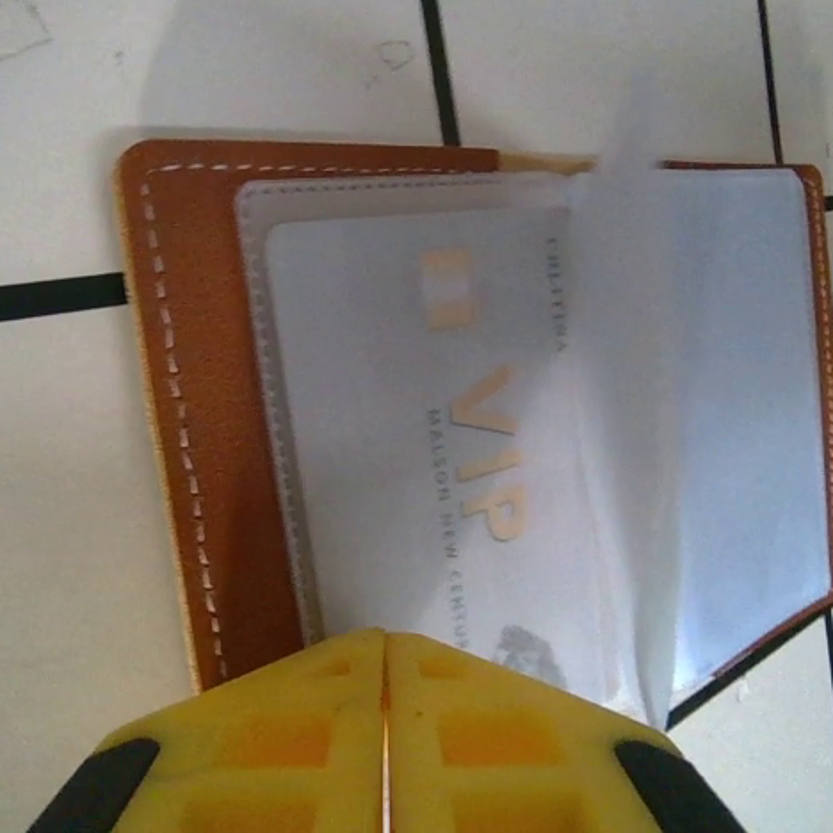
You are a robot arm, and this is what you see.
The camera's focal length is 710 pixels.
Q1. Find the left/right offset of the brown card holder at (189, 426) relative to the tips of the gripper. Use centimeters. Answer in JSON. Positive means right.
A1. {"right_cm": -2.3}

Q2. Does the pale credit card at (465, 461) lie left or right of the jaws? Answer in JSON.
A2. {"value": "right"}

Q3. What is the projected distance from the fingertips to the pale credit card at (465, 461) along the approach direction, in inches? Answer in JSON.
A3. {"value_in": 0.8}

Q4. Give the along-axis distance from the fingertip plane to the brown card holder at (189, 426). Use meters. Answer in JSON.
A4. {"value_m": 0.006}

